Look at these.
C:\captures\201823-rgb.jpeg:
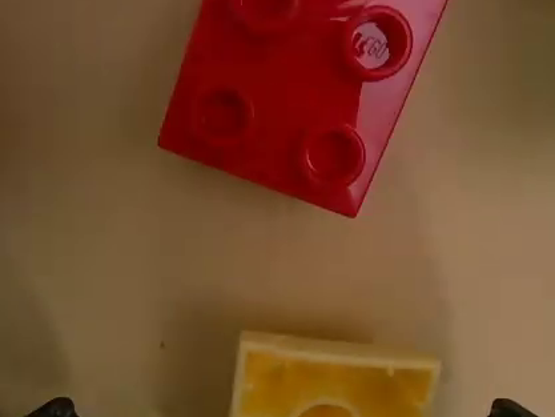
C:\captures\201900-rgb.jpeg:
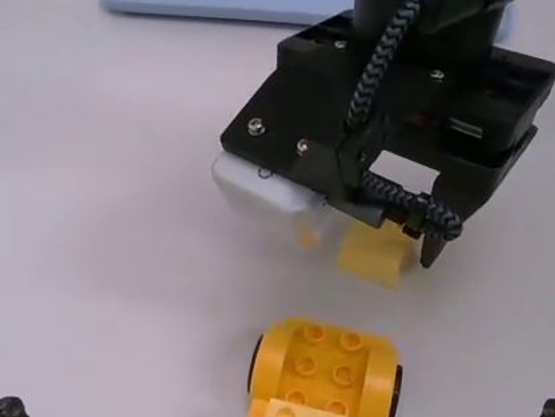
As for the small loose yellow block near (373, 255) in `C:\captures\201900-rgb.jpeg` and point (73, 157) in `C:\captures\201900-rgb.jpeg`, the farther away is point (73, 157) in `C:\captures\201900-rgb.jpeg`.
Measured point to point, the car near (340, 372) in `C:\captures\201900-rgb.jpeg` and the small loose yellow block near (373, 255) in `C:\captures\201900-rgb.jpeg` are 0.070 metres apart.
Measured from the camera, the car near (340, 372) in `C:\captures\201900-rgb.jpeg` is 0.210 metres away.
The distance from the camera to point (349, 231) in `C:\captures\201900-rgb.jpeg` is 0.273 metres.
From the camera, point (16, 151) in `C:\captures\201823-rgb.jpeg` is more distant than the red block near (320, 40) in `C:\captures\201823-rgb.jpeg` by 0.020 metres.
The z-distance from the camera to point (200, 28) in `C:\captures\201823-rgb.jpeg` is 0.075 metres.
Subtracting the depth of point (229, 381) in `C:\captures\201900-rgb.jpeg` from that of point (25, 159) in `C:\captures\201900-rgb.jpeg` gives 0.116 metres.
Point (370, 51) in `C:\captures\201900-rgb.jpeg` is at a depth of 0.200 metres.
